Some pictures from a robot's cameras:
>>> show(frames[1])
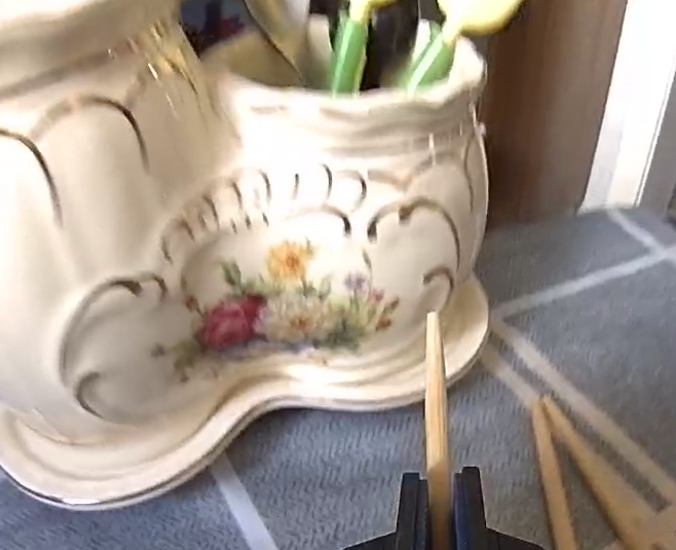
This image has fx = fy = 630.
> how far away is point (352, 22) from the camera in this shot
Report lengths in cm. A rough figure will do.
19cm.
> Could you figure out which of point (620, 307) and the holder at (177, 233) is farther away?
Point (620, 307).
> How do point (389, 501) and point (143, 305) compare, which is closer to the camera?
Point (143, 305).
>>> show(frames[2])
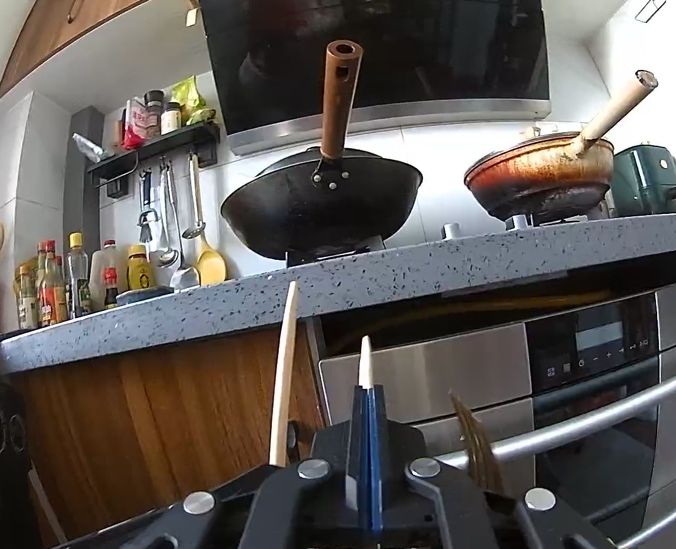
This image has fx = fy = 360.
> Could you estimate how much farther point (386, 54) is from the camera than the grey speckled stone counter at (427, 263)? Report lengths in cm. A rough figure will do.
49cm.
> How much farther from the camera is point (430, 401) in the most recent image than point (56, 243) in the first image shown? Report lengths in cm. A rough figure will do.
19cm.
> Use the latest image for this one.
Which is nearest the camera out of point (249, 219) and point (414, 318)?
Point (414, 318).
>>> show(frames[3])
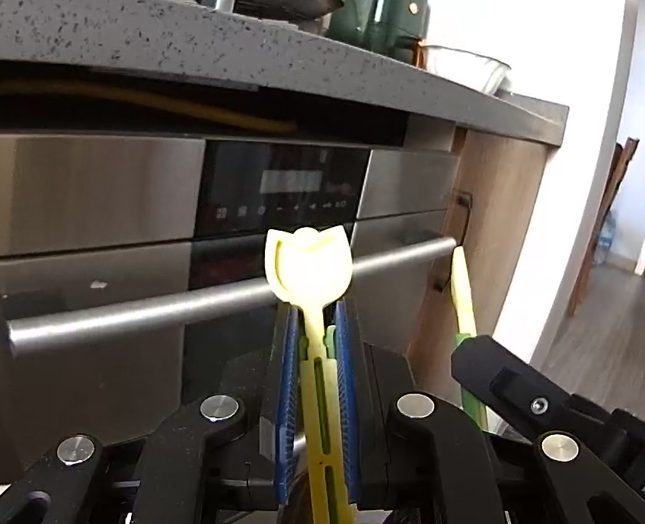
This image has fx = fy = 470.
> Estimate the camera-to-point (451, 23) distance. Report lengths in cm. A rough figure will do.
99cm.
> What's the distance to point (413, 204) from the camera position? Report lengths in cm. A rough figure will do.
55cm.
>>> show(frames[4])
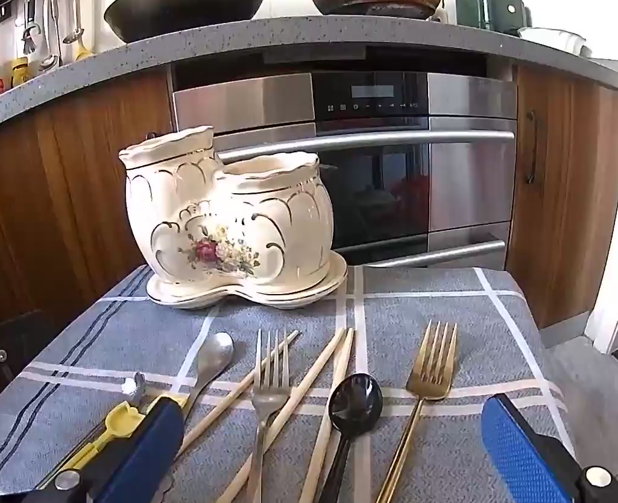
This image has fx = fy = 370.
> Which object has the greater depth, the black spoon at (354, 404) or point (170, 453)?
The black spoon at (354, 404).
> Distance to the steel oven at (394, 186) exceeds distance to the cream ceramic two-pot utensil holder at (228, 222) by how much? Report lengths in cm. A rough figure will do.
33cm.
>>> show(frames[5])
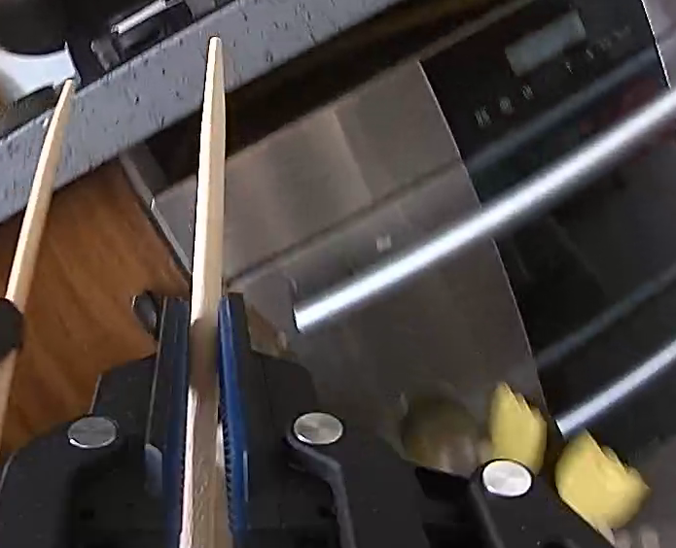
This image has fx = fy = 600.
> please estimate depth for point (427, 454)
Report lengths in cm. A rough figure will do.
20cm.
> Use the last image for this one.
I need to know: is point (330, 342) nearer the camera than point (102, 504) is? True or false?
False.
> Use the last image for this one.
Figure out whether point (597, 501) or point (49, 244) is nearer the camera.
Point (597, 501).
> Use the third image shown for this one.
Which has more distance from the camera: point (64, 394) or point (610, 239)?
Point (610, 239).
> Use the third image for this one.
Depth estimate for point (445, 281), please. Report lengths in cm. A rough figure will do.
70cm.
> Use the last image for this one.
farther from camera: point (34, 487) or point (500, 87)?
Point (500, 87).
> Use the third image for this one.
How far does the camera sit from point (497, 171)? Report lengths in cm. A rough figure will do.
72cm.
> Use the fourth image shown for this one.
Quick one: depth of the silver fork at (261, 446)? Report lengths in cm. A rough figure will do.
18cm.
